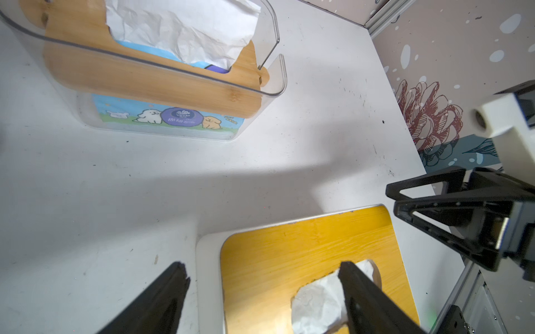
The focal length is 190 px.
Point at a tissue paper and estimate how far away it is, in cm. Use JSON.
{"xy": [205, 30], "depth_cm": 15.9}
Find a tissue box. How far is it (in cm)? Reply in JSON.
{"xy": [125, 88], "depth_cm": 14.4}
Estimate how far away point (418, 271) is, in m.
0.389
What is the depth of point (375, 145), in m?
0.439
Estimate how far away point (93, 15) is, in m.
0.148
